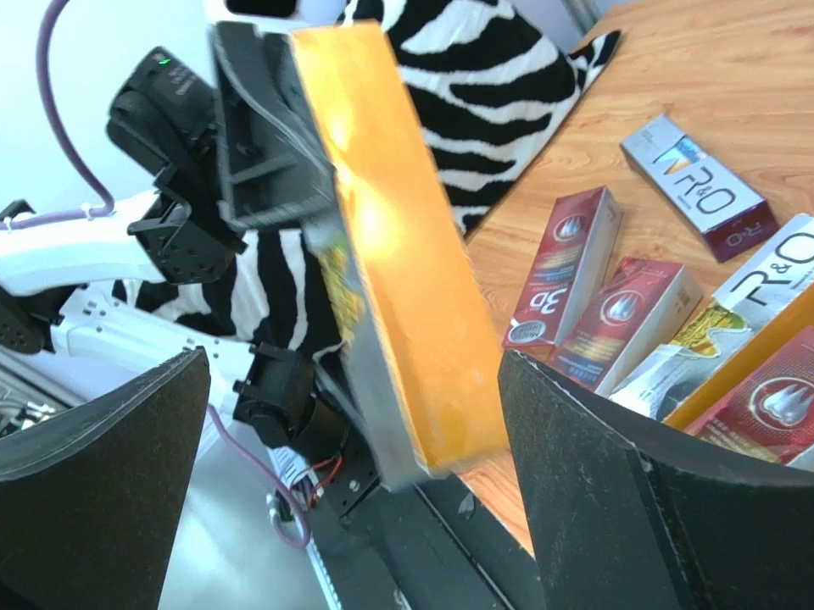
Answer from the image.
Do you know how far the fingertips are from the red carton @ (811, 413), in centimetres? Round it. approx 30cm
